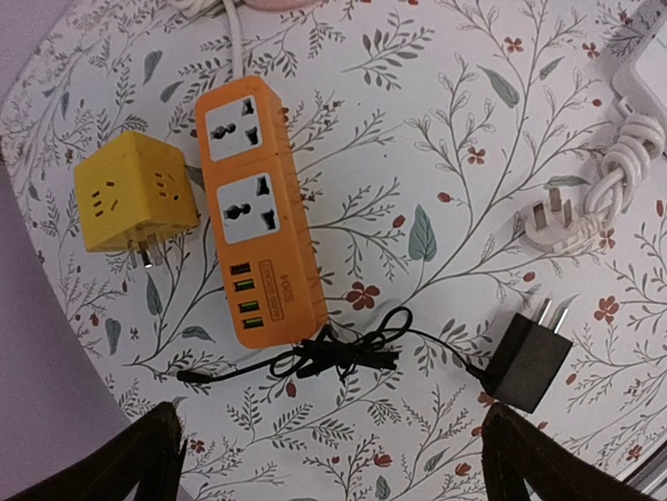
If the orange rectangular power strip tows the yellow plastic cube adapter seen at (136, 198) behind it, which way is the pair heading in the image, left or right?
a. left
b. right
b
Seen from the camera, to align the gripper with the orange rectangular power strip, should I move the gripper left or right?
a. left
b. right
a
